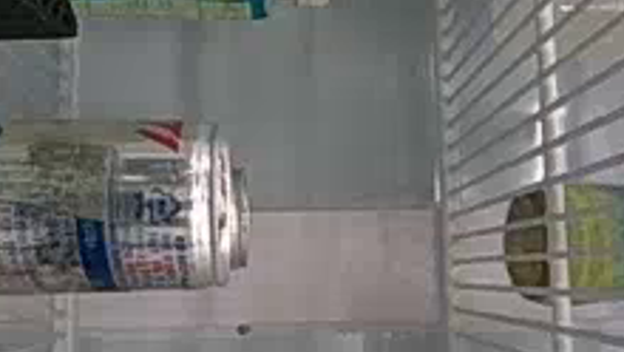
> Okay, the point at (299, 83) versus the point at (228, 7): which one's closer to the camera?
The point at (228, 7)
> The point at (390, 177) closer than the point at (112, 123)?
No
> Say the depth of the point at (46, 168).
Approx. 166 millimeters
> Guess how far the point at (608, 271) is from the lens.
Approx. 294 millimeters
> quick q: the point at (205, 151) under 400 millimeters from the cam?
Yes
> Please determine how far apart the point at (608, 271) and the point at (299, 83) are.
Approx. 265 millimeters
